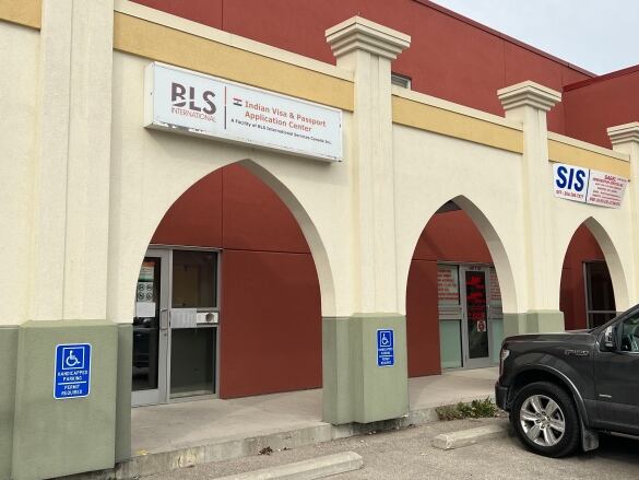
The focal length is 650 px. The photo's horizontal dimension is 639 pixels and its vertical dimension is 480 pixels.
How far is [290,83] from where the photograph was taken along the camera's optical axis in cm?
775

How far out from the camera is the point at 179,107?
6.73 metres

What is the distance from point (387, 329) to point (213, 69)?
12.4 ft

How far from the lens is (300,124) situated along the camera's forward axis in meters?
7.73

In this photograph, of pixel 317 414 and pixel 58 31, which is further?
pixel 317 414

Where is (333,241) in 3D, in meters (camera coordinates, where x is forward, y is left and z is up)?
(8.05, -0.18, -0.01)

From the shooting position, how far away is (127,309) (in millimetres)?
6372

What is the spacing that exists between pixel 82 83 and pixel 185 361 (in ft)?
16.1

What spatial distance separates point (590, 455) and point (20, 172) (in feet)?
21.2

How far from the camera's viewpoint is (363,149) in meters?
8.33

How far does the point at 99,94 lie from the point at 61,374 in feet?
8.61

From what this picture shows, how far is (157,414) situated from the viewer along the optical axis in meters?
8.60

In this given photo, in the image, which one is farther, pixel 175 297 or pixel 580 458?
pixel 175 297

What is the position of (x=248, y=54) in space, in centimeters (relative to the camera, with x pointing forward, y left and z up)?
(742, 81, 211)

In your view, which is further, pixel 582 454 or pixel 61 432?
pixel 582 454

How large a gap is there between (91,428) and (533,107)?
8.45 metres

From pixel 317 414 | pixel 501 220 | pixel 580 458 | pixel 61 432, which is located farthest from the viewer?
pixel 501 220

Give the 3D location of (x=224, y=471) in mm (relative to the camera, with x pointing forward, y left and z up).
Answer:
(6393, 929, -2265)

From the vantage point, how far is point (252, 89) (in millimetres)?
7322

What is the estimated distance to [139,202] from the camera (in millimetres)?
6520

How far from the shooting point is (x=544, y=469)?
655cm

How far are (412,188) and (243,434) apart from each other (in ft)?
12.9

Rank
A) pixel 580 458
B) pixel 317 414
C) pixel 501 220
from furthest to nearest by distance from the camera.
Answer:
pixel 501 220 > pixel 317 414 > pixel 580 458
